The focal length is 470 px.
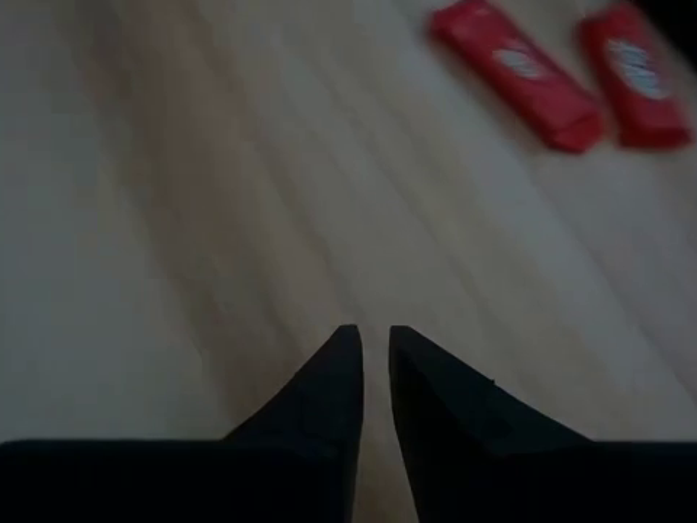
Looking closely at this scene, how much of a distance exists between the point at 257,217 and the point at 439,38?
0.407 ft

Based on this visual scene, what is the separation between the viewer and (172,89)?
0.576 ft

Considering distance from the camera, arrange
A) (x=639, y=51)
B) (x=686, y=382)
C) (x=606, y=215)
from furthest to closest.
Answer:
1. (x=639, y=51)
2. (x=606, y=215)
3. (x=686, y=382)

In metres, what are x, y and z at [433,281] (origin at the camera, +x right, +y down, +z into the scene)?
(0.030, 0.007, 0.167)

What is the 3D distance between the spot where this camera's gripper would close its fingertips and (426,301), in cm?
5.8

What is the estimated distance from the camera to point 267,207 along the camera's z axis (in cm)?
16.5

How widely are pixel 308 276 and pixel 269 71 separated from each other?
0.089m

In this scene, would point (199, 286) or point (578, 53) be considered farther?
point (578, 53)

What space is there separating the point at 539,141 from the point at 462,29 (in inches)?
2.35

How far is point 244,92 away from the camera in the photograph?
7.16 inches

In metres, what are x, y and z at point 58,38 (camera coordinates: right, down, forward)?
(-0.109, -0.084, 0.174)

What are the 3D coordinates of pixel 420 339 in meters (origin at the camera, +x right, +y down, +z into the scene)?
(0.015, 0.016, 0.098)

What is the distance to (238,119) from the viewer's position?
0.579ft

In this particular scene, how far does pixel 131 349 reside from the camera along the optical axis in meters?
0.137

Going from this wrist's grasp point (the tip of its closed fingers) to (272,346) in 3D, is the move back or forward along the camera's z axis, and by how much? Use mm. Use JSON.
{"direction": "forward", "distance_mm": 37}

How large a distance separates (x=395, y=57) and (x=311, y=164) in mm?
70

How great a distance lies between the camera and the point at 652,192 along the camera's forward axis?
20.6 centimetres

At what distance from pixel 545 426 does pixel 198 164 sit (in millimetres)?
141

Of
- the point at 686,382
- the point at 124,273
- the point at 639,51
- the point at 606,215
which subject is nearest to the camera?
the point at 124,273

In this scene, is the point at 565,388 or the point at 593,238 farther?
the point at 593,238

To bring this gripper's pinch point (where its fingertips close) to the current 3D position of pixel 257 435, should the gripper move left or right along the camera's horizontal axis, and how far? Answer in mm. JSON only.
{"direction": "left", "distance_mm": 19}

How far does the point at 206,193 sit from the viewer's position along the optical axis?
0.162 m

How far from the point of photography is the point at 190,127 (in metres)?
0.171

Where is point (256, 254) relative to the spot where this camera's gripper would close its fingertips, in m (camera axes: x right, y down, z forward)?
(-0.038, -0.021, 0.047)

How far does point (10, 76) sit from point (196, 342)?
11.9cm

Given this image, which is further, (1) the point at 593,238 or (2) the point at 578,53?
(2) the point at 578,53

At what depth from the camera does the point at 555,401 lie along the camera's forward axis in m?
0.159
